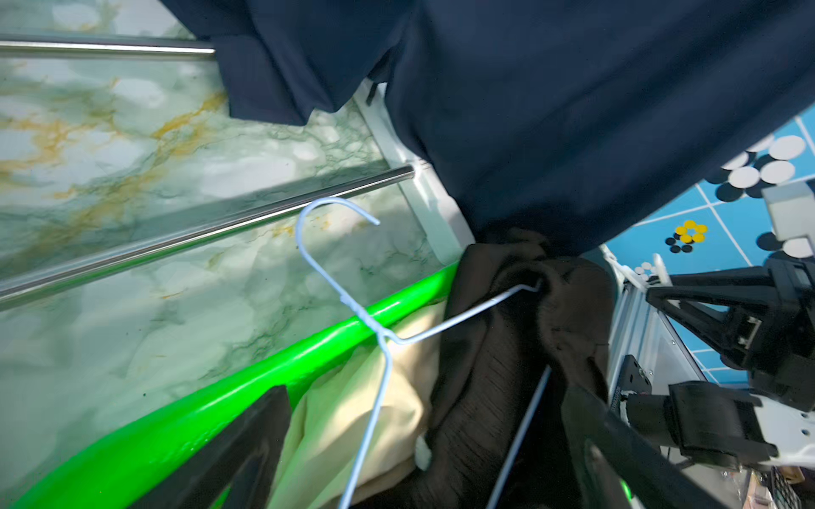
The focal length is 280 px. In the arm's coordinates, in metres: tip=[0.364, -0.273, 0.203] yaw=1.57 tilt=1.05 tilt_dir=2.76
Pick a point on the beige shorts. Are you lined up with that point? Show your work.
Beige shorts: at (352, 409)
Where the gripper would land, going straight down: (310, 397)
Offset right in the image ~ 0.017 m
Offset up in the image ~ -0.006 m
Image right, in the arm's axes = (cos(yaw), sin(yaw)) = (cos(1.57), sin(1.57)) = (0.001, 1.000)
Image up, in the arm's axes = (-sin(yaw), cos(yaw)) = (-1.000, 0.001)
Move = offset right * image right + offset up * image up = 0.017 * (0.001, 1.000) + (-0.006) * (-1.000, 0.001) = (0.006, 0.017) m
Goal = tip + move = (0.364, -0.273) + (0.006, 0.017) = (0.370, -0.256) m
Distance to move = sqrt(0.006**2 + 0.017**2) = 0.018 m
Lined up (within 0.02 m)? 0.018 < 0.02, so yes
